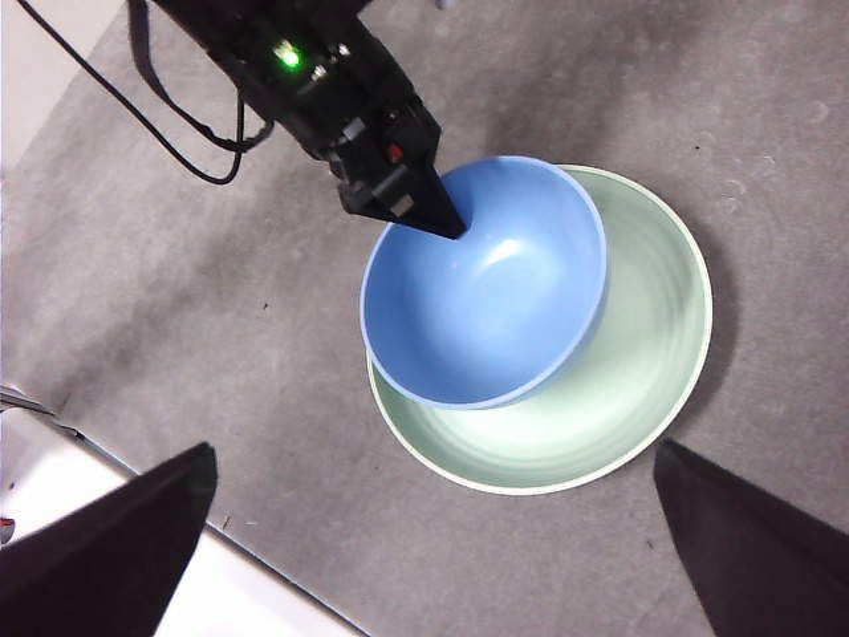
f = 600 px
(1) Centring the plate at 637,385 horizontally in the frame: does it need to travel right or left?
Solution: left
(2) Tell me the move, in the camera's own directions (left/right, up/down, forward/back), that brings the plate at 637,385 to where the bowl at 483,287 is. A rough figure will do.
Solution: 78 millimeters left, then 54 millimeters up, then 40 millimeters forward
